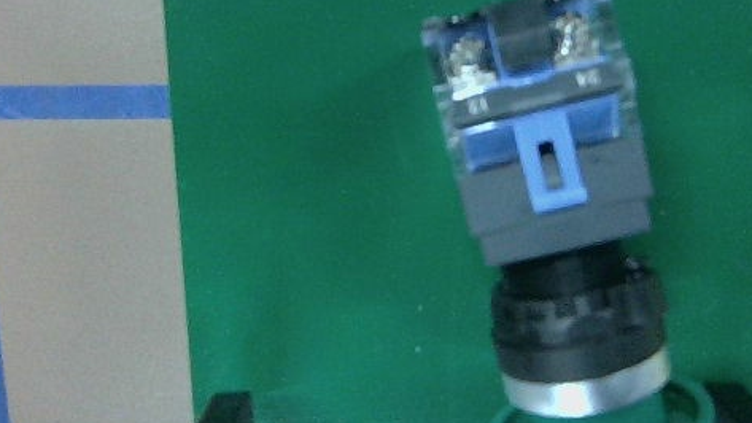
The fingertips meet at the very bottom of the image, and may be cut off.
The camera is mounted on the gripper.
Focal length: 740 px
planar fingertip move to the end green button at pixel (549, 169) (centimeters; count right and down as positive): +1.0, -5.6
